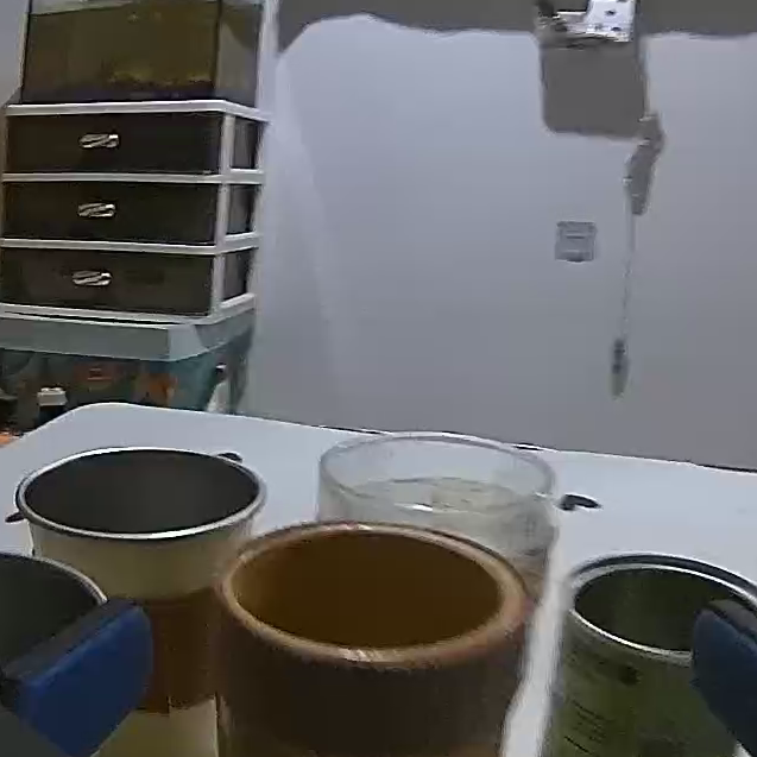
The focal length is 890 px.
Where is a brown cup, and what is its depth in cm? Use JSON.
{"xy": [307, 670], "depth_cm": 17.1}
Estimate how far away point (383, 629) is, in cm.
22.1
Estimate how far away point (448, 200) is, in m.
1.255
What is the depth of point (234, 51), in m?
1.134
